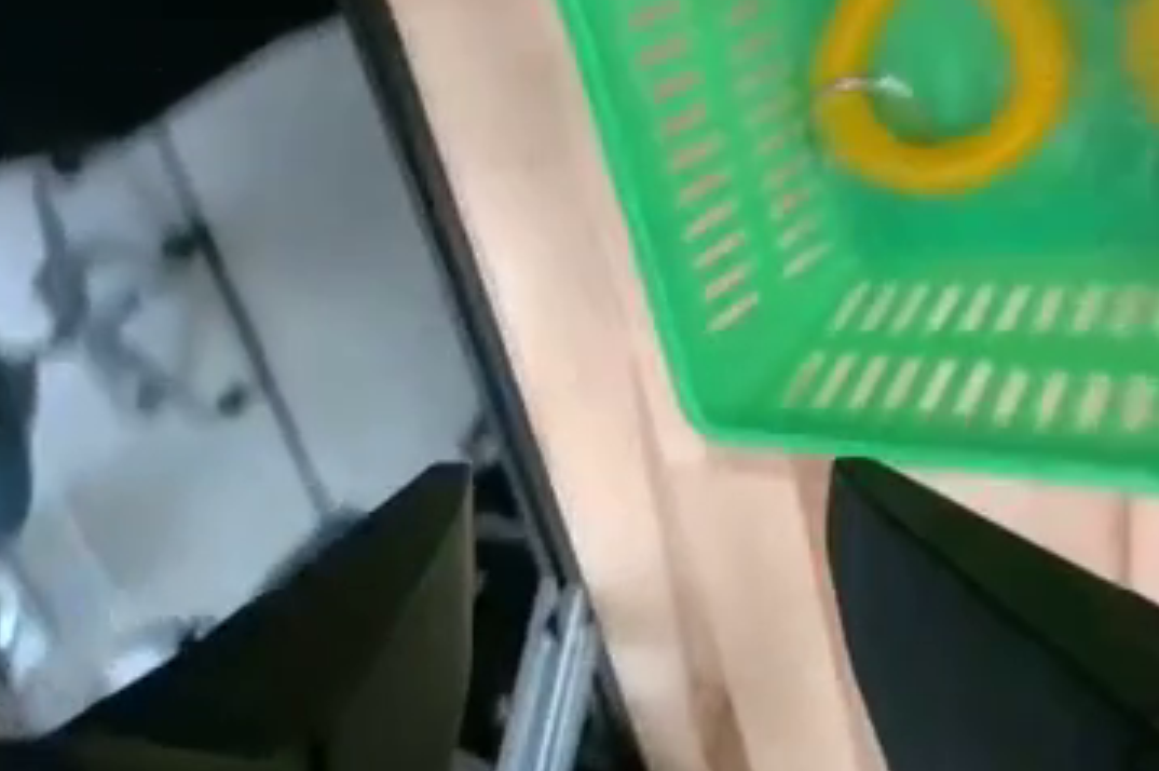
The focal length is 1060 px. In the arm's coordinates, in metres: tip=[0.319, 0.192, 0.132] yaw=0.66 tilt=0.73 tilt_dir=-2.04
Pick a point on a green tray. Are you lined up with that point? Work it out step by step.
Green tray: pixel (1134, 322)
Spot straight below the gripper: (1087, 96)
Gap right in the picture ≈ 0.023 m
Gap up in the picture ≈ -0.032 m
Picture right, in the arm's axes = (cos(yaw), sin(yaw)) = (cos(0.66), sin(0.66)) = (0.790, 0.613)
Picture up, in the arm's axes = (-sin(yaw), cos(yaw)) = (-0.613, 0.790)
Move = gap right × picture right + gap up × picture up = 0.023 × (0.790, 0.613) + (-0.032) × (-0.613, 0.790) = (0.038, -0.011) m
Goal = tip + move = (0.319, 0.192) + (0.038, -0.011) = (0.357, 0.181) m
Distance to move = √(0.038² + (-0.011)²) = 0.040 m
Lined up (within 0.02 m)? 0.040 ≥ 0.02, so no
